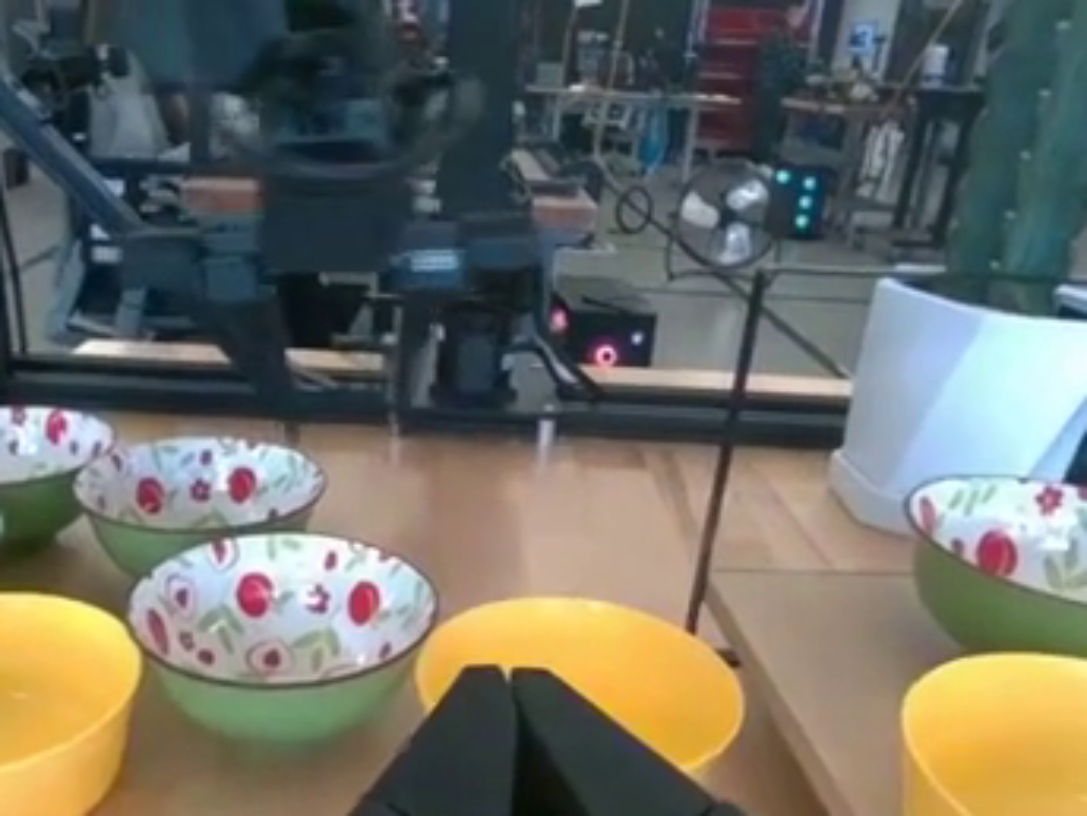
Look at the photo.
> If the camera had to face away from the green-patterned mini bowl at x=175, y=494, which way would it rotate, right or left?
right
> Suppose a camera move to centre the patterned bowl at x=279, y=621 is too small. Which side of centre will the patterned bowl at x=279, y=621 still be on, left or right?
left
